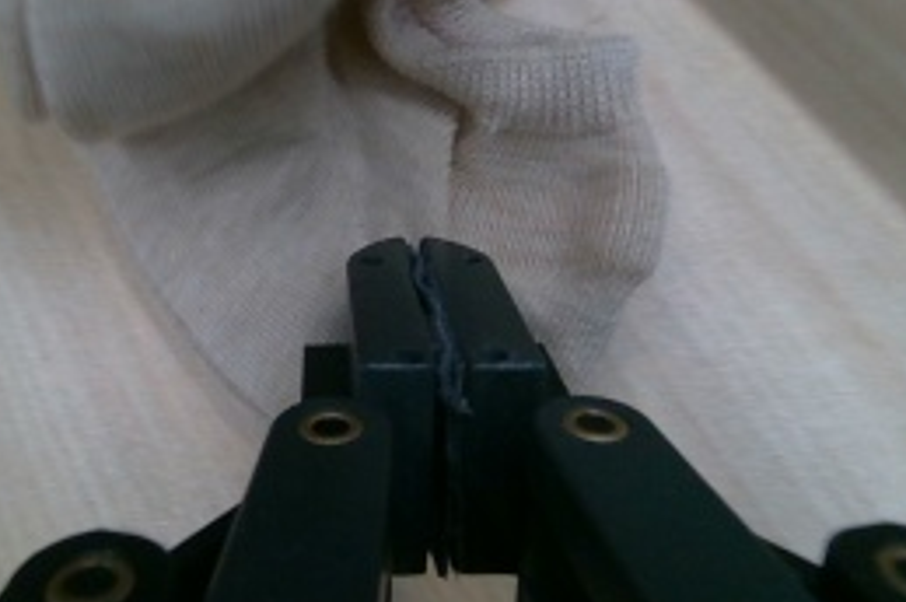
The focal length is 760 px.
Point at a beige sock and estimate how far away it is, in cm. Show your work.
Pixel: (439, 120)
Opposite edges: (205, 347), (632, 54)
Apparent size = sqrt((632 - 205)^2 + (347 - 54)^2) = 518 px
Physical size: about 7.3 cm
Depth = focal length * physical size / apparent size = 760 * 7.3 / 518 = 10.7 cm
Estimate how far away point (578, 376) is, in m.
0.103
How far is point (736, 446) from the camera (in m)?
0.108
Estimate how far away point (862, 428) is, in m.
0.107
